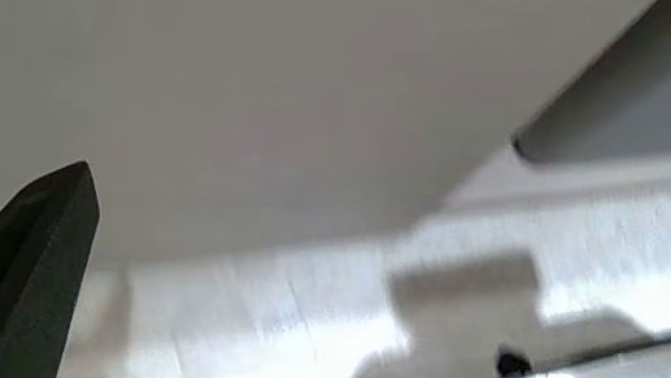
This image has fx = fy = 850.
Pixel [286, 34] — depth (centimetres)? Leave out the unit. 35.5
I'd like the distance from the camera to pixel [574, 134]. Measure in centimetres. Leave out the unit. 68.6
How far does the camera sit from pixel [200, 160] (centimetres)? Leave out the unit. 48.6
